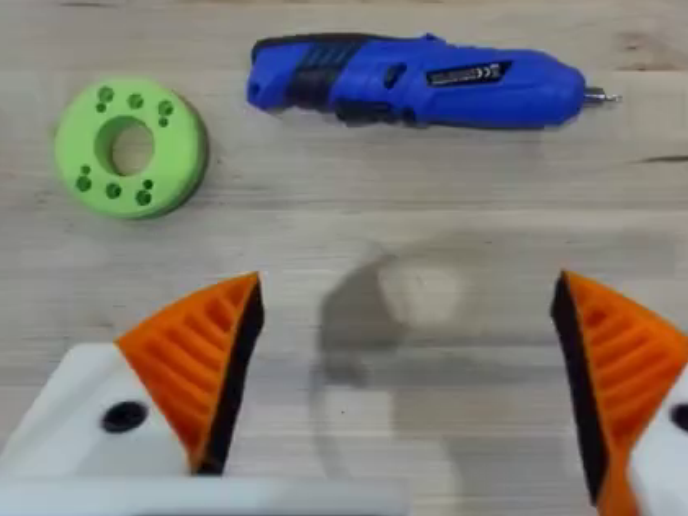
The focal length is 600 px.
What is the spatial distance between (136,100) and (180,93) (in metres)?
0.029

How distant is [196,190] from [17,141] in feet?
0.406

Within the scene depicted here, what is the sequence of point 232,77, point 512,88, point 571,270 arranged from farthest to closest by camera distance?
point 232,77
point 571,270
point 512,88

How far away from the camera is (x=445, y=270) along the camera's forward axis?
38.4 centimetres

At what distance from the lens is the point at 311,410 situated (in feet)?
1.279

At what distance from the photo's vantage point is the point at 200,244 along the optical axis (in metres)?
0.400

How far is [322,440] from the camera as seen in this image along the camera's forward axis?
38.9cm

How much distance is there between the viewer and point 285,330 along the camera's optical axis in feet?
1.289

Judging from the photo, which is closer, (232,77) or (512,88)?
(512,88)

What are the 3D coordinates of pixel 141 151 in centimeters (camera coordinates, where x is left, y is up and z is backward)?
(13.1, 7.0, -40.2)

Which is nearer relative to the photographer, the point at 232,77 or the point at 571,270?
the point at 571,270

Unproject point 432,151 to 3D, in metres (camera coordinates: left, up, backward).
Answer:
(-0.058, 0.070, -0.388)

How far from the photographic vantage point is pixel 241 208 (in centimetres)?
39.8

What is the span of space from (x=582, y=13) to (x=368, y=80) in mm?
155

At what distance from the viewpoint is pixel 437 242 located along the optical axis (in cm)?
38.5

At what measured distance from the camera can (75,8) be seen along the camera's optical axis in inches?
16.24

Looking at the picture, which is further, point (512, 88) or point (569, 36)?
point (569, 36)

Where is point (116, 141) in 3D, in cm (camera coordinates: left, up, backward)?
(14.7, 7.6, -40.4)

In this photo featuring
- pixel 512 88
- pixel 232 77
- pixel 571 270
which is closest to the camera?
pixel 512 88

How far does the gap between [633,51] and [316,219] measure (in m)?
0.236

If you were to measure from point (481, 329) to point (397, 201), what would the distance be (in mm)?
99

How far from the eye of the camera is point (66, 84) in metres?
0.411

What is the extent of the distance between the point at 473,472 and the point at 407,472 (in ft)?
0.138
